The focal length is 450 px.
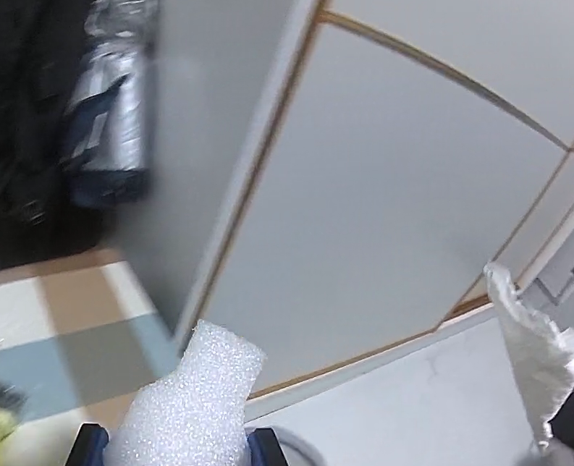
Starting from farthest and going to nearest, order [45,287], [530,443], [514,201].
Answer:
[530,443], [514,201], [45,287]

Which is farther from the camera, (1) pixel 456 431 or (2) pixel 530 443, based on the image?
(2) pixel 530 443

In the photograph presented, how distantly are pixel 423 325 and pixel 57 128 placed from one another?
87.5 centimetres

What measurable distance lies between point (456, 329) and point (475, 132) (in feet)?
2.961

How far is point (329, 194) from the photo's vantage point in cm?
41.5

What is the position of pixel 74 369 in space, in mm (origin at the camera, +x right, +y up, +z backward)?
(-147, -93, -275)

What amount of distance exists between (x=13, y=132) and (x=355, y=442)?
0.826m

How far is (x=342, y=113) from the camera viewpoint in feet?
1.151

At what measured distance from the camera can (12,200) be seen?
0.385m

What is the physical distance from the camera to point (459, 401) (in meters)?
1.090

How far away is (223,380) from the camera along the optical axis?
0.109 m

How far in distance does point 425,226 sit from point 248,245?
0.995 ft

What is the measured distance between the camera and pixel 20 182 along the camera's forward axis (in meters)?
0.386

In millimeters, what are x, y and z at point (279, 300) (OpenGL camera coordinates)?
(-9, -77, -506)

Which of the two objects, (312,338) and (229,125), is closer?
(229,125)

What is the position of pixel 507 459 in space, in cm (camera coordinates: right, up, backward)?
(64.4, -55.4, -100.3)

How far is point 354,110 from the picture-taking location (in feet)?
1.168

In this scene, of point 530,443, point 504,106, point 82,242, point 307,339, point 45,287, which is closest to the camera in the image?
point 45,287

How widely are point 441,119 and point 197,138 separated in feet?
0.828

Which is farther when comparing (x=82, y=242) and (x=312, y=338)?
(x=312, y=338)

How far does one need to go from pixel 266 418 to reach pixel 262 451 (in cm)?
76.9

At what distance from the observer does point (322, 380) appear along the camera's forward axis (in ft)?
2.792

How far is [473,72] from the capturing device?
0.416 meters
